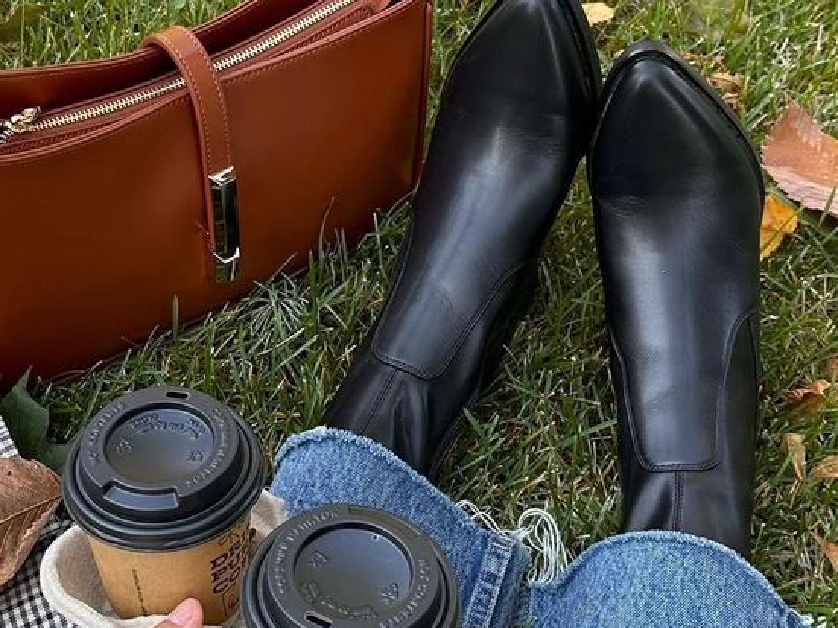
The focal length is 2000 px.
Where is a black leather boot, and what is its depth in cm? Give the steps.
Position in the image: (680, 297)
Opposite edges: (662, 46), (698, 534)
Apparent size = sqrt((698 - 662)^2 + (534 - 46)^2) = 489 px
Actual size: about 25.2 cm
Distance = focal length * actual size / apparent size = 2000 * 25.2 / 489 = 103.1 cm
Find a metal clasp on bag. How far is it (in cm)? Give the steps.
Position in the image: (225, 225)
Opposite edges: (224, 168), (227, 283)
Apparent size = sqrt((227 - 224)^2 + (283 - 168)^2) = 115 px
Actual size: about 5.8 cm
Distance = focal length * actual size / apparent size = 2000 * 5.8 / 115 = 100.9 cm
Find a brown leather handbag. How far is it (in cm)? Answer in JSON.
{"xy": [166, 113], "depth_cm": 95.0}
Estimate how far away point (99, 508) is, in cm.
75.6
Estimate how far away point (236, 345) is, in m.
1.059
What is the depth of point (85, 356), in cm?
102.4
